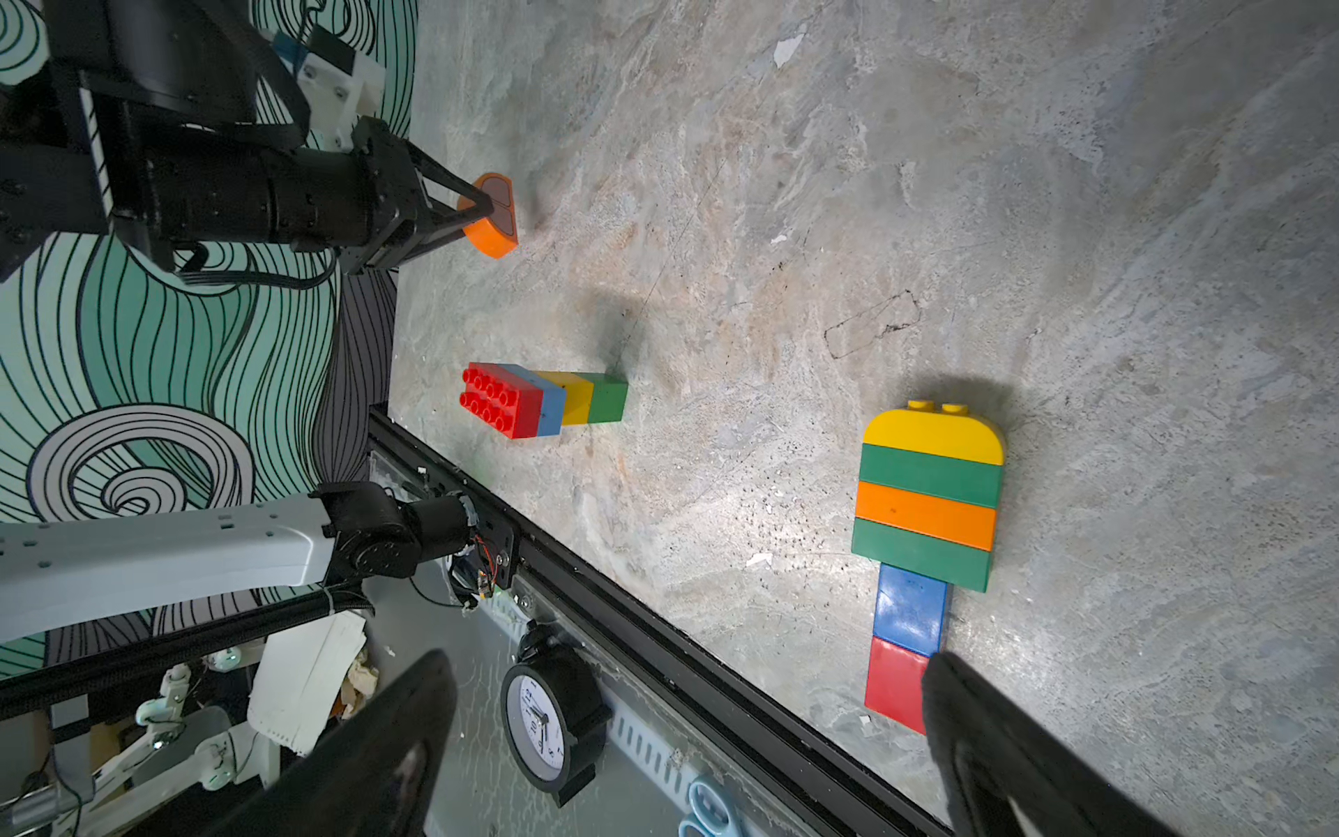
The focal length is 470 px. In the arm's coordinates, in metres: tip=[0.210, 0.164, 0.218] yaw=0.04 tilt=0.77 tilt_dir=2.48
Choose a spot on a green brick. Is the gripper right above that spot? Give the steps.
Green brick: at (932, 475)
Going straight down, the gripper lands at: (897, 519)
Offset right in the image ≈ 0.016 m
Offset up in the image ≈ 0.022 m
Image right, in the arm's axes = (cos(yaw), sin(yaw)) = (cos(0.04), sin(0.04)) = (0.999, 0.040)
Image up, in the arm's axes = (-sin(yaw), cos(yaw)) = (-0.040, 0.999)
Move = offset right × image right + offset up × image up = 0.016 × (0.999, 0.040) + 0.022 × (-0.040, 0.999) = (0.015, 0.023) m
Goal = tip + move = (0.210, 0.164) + (0.015, 0.023) = (0.225, 0.187) m
Length of the move = √(0.015² + 0.023²) = 0.027 m
Lined up (within 0.02 m)? 0.027 ≥ 0.02, so no
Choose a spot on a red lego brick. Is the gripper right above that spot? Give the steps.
Red lego brick: at (504, 399)
Going straight down, the gripper lands at: (897, 519)
Offset right in the image ≈ -0.218 m
Offset up in the image ≈ 0.059 m
Image right, in the arm's axes = (cos(yaw), sin(yaw)) = (cos(0.04), sin(0.04)) = (0.999, 0.040)
Image up, in the arm's axes = (-sin(yaw), cos(yaw)) = (-0.040, 0.999)
Move = offset right × image right + offset up × image up = -0.218 × (0.999, 0.040) + 0.059 × (-0.040, 0.999) = (-0.220, 0.050) m
Goal = tip + move = (0.210, 0.164) + (-0.220, 0.050) = (-0.010, 0.214) m
Length of the move = √((-0.220)² + 0.050²) = 0.226 m
Lined up (within 0.02 m)? 0.226 ≥ 0.02, so no
